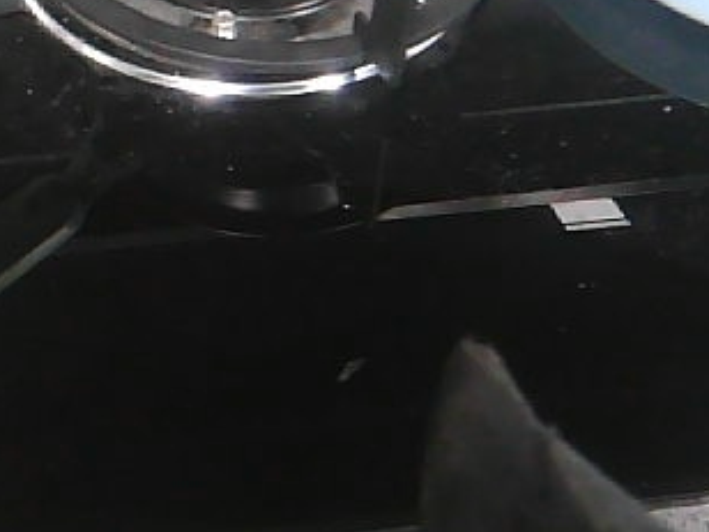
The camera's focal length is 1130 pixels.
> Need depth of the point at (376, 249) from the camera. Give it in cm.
34.0cm or so.
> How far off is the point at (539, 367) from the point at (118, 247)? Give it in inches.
Straight line: 4.9in.
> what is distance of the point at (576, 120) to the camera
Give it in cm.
That's 38.1cm.
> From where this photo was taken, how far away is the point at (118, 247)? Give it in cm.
Roughly 33.1cm.
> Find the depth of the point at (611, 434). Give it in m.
Estimated at 0.309m.
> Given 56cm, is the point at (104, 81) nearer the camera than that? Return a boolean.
True
